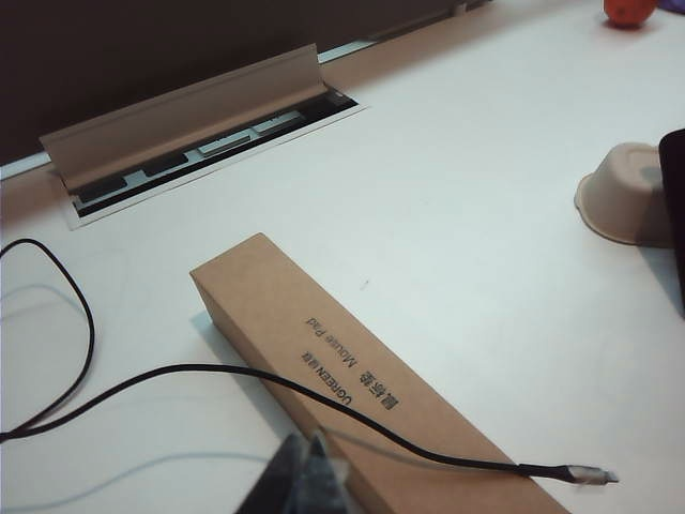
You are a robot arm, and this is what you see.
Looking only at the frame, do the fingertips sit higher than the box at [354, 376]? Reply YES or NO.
NO
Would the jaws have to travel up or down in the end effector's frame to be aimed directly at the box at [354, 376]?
down
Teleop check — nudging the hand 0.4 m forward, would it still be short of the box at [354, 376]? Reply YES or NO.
NO
